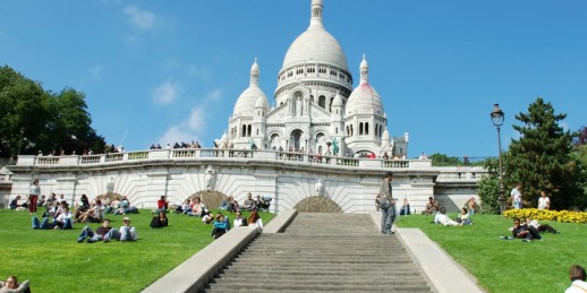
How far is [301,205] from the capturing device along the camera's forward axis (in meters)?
29.9

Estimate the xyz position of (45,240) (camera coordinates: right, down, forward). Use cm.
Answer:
(-658, 250, 1592)

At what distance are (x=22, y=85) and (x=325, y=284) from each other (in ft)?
169

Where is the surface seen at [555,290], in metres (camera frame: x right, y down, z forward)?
(4.19, 2.30, 9.35)

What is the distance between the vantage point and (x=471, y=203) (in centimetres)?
2810

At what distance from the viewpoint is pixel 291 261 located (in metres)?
12.4

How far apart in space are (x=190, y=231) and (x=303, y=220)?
167 inches

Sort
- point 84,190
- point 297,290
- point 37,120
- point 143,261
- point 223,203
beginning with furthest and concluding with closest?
point 37,120
point 84,190
point 223,203
point 143,261
point 297,290

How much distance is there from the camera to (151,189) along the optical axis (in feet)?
98.5

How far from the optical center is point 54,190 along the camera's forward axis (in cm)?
3302

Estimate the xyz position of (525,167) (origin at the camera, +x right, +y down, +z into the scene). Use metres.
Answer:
(11.26, 1.05, 28.64)

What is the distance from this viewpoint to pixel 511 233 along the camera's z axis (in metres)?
16.8

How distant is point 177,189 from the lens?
97.1 feet

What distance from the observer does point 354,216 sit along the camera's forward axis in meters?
22.7

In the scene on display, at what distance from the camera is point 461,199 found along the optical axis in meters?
32.4

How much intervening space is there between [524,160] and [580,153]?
52.7 feet

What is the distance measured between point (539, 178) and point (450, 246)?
16.5 m

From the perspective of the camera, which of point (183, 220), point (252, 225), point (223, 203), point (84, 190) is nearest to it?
point (252, 225)

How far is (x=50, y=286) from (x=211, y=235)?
287 inches

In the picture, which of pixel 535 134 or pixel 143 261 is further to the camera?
pixel 535 134

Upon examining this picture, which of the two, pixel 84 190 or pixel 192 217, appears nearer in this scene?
pixel 192 217

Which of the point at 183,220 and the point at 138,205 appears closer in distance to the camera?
the point at 183,220

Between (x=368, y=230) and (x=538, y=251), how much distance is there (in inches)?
241
